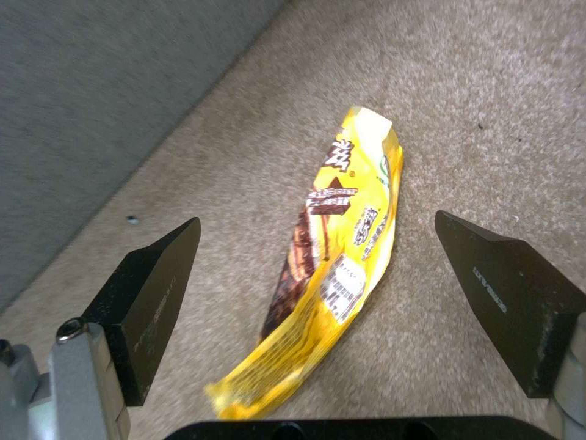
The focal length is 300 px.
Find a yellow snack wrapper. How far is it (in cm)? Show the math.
Pixel: (339, 255)
Endpoints: (285, 259), (365, 300)
Size in pixels = sqrt((365 - 285)^2 + (300 - 259)^2) = 90 px
True size ≈ 6.6 cm
Distance from the camera = focal length * true size / size in pixels = 300 * 6.6 / 90 = 22.0 cm
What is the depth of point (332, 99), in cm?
29.0
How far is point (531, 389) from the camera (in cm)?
8.0
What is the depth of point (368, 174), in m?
0.227
